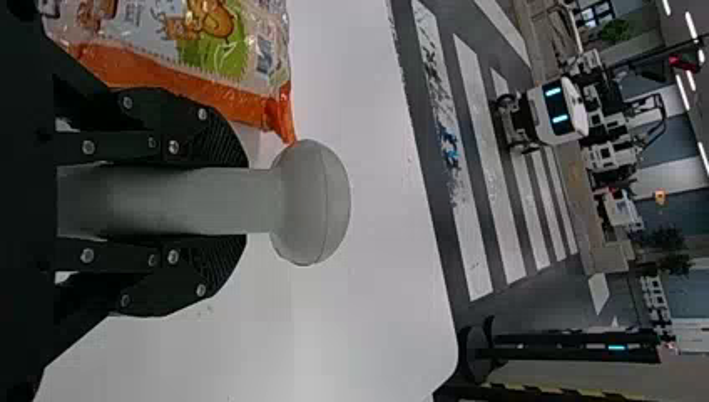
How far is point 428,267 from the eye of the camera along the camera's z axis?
1.766 ft

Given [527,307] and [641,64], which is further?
[641,64]

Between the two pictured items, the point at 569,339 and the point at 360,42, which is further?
the point at 569,339

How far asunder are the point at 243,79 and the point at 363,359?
303 mm

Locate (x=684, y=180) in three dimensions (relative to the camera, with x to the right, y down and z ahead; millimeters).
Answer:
(10555, -630, 11712)

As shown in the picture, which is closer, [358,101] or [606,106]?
[358,101]

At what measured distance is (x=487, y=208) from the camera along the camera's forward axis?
292.5 centimetres

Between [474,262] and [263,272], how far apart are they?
2381mm

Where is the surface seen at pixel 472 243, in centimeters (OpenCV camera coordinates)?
(78.5, 31.0, 254.0)

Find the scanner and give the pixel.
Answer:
[310, 203]

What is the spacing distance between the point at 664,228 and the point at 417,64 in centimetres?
1354.6

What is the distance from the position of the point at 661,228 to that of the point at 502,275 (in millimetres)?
12653

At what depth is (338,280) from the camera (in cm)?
39.0

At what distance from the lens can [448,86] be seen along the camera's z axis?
2883 mm

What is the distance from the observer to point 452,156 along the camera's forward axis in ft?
8.624

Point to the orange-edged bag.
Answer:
(209, 51)

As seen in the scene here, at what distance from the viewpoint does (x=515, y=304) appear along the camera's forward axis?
9.706 ft

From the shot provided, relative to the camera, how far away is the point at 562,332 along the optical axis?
377.4cm

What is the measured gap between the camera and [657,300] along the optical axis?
38.371ft
